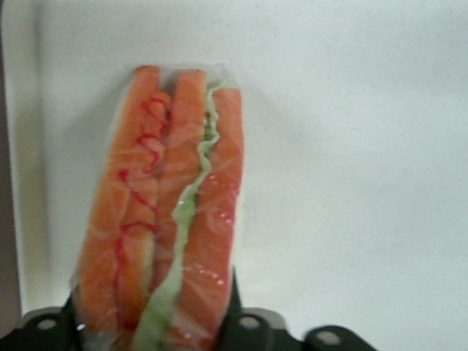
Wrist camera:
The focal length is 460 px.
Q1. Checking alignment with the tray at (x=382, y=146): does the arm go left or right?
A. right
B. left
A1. A

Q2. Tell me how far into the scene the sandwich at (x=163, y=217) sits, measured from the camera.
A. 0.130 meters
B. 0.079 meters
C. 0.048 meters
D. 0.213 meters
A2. A

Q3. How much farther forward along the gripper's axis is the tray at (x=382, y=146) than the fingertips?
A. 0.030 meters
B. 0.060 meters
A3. B

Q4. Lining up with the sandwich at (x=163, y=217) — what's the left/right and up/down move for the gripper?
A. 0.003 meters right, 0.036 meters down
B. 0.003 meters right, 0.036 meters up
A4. B

